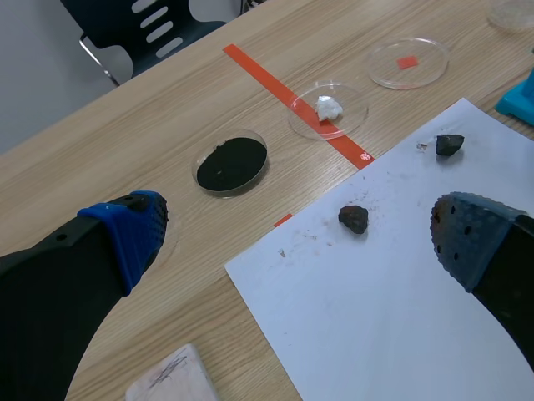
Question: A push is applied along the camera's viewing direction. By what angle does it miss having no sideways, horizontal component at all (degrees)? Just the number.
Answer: 36

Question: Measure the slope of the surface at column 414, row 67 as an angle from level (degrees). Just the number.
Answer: 0

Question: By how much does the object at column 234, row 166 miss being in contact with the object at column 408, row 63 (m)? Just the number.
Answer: 0.152

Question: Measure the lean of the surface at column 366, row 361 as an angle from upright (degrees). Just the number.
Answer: 90

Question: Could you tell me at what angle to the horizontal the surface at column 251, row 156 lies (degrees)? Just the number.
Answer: 3

